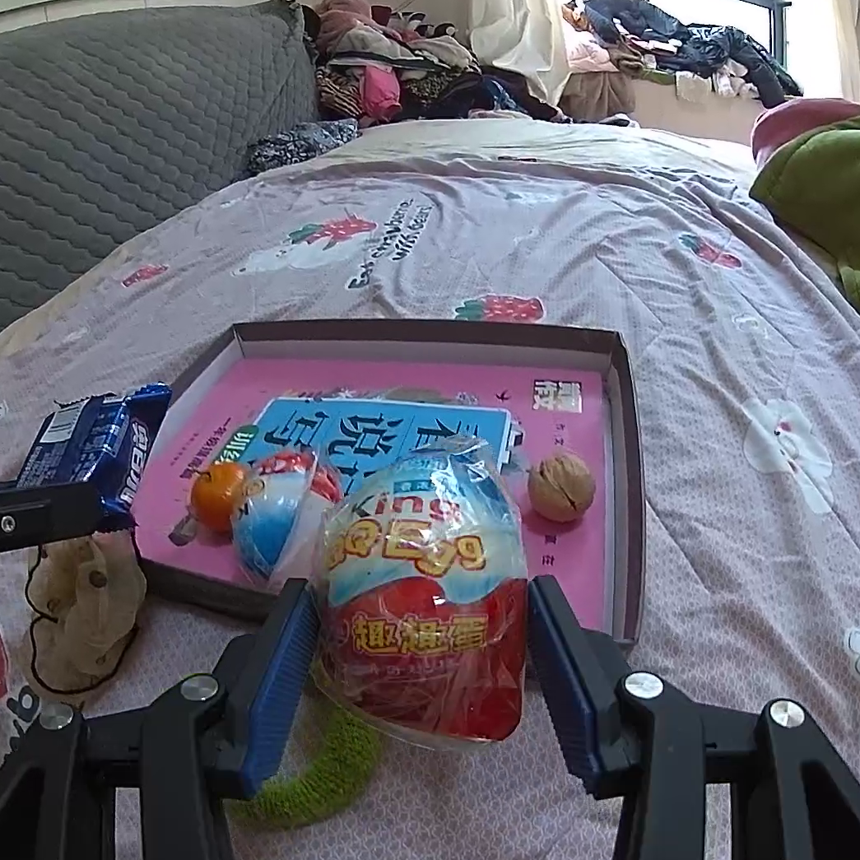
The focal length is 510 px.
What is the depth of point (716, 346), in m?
0.332
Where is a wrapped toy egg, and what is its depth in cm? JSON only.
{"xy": [429, 583], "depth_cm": 10.0}
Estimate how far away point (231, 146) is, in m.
1.068
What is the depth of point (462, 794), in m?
0.152
